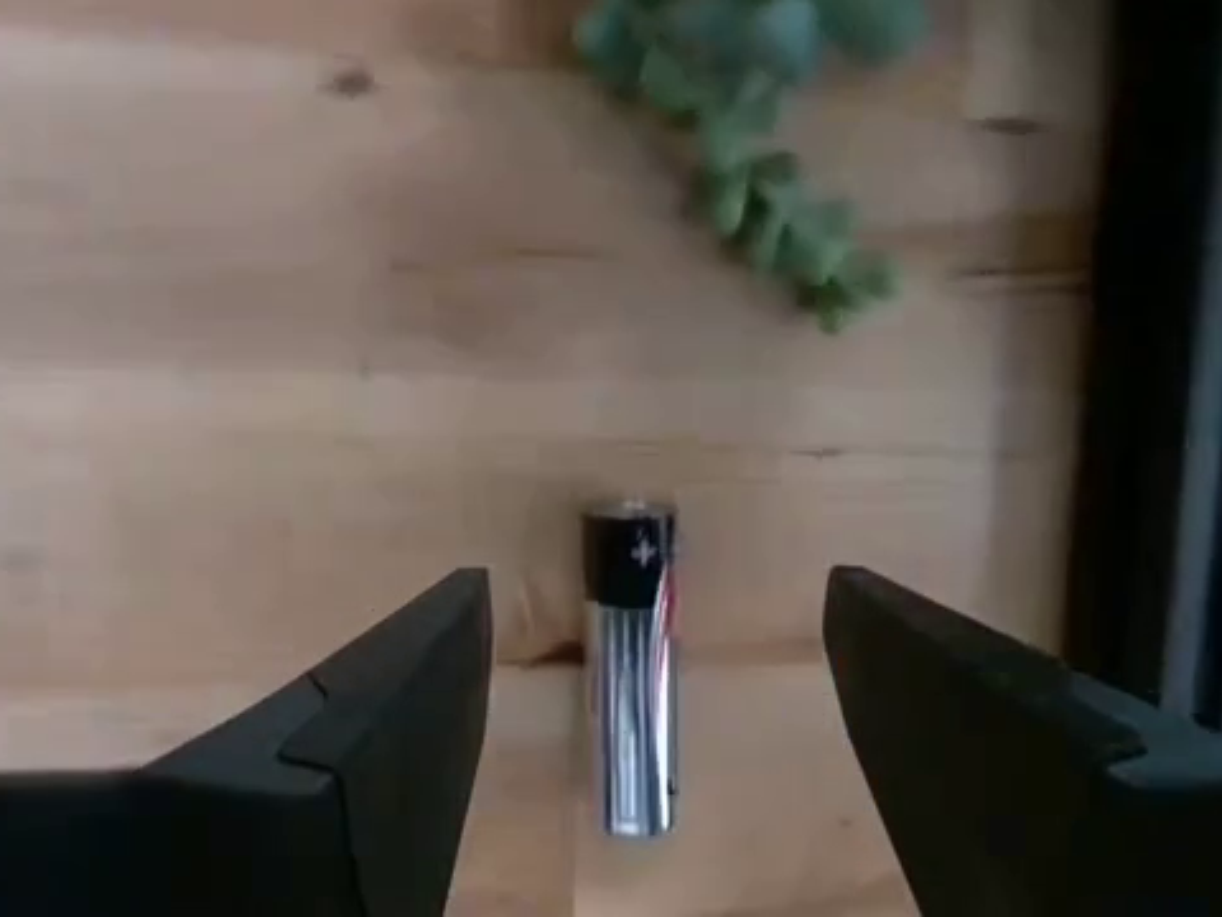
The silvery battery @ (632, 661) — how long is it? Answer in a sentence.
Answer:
Tip to tip, the silvery battery @ (632, 661) measures about 0.054m.
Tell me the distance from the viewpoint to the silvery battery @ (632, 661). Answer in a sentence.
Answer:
The depth at the silvery battery @ (632, 661) is 0.129m.
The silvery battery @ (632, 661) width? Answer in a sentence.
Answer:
A gripper closing on the silvery battery @ (632, 661) needs an opening of about 0.014m.
